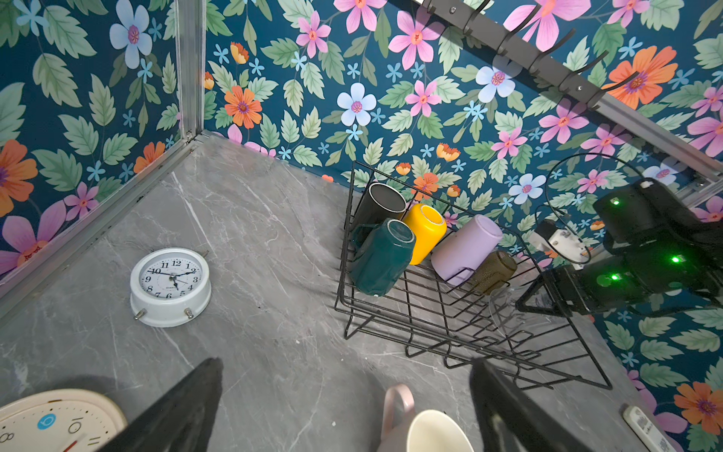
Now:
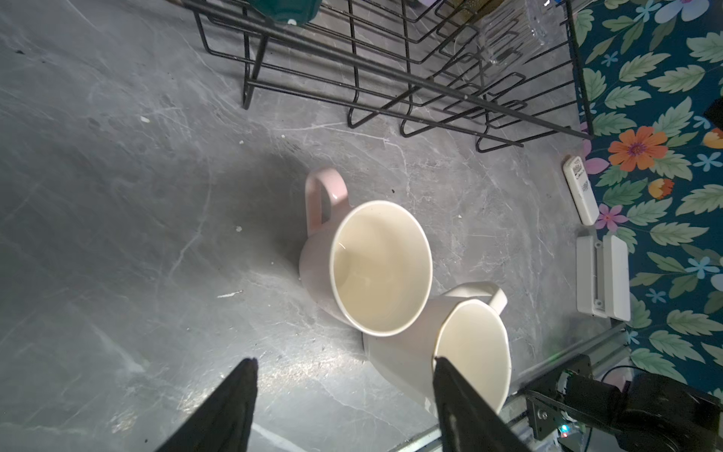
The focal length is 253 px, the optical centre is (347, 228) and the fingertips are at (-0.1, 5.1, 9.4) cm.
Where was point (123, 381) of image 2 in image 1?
out of view
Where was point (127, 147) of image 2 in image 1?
[286, 356]
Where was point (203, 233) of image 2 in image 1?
[312, 422]
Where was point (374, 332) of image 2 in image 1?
out of view
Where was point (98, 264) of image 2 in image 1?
[255, 431]
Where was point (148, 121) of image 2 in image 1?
[299, 343]
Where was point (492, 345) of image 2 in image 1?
out of view
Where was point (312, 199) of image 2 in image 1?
[389, 406]
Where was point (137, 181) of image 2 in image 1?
[286, 378]
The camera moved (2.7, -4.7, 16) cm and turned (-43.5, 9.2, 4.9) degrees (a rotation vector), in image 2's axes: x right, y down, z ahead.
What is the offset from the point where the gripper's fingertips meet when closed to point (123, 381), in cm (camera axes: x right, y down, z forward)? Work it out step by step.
Same point in image 1: out of view, so can't triangulate
Depth ≈ 17.5 cm
Right of the camera ≈ -15.5 cm
Down from the camera ≈ 9.9 cm
Offset = (right, down, depth) - fingertips = (-15.5, 9.9, 17.5) - (-0.1, 5.1, 9.4) = (-15.4, 4.8, 8.1) cm
Between the fingers? no
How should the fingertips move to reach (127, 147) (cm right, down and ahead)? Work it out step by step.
Same point in image 1: (286, 356)
Lens distortion: small
Corrected for the turn = (286, 356) rotated by (43.5, -9.2, -4.9) degrees = (249, 160)
Parallax in x = 249 - 127 = 122 px
Pixels from centre = 249 - 347 = -98 px
Depth = (focal length · move right - pixels from centre · move ahead) / parallax = (253 · 2.7 - (-98) · 16) / 122 = (683.1 - (-1568)) / 122 = 2251.1 / 122 = 18.5 cm
Right of the camera ≈ -16.1 cm
Down from the camera ≈ -5.6 cm
Offset = (right, down, depth) - fingertips = (-16.1, -5.6, 18.5) - (-0.1, 5.1, 9.4) = (-16.0, -10.7, 9.1) cm
Between the fingers? no
